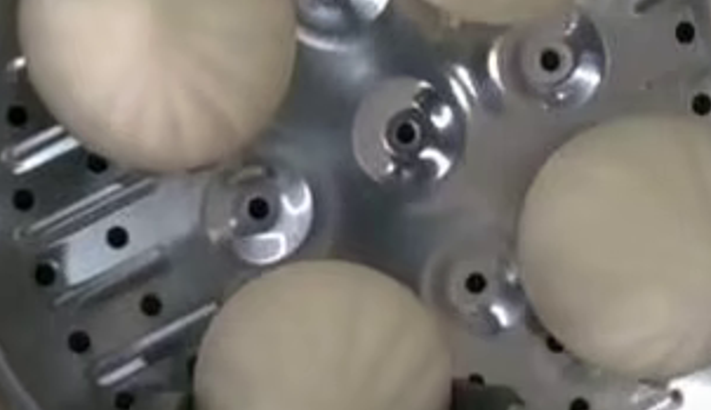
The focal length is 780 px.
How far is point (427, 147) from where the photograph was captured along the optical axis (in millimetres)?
243

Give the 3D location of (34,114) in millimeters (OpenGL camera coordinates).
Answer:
(-96, 27, -227)

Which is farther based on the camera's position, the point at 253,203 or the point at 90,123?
the point at 253,203

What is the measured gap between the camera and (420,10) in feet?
0.800

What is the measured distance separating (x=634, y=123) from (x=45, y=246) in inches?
6.89

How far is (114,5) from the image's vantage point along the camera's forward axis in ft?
0.610

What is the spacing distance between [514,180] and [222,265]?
0.308ft

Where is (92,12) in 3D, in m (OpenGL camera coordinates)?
(-0.064, 0.047, -0.186)

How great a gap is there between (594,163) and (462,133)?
0.042m

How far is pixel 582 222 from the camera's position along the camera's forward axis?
21.8 centimetres

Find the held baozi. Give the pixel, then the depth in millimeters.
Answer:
(323, 366), 230 millimeters

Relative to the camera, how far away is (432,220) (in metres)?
0.243

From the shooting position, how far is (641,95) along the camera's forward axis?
9.87 inches

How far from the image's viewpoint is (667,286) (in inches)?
8.34

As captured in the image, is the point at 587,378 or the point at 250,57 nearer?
the point at 250,57

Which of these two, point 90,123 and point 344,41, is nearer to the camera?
point 90,123

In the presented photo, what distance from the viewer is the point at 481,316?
0.244m
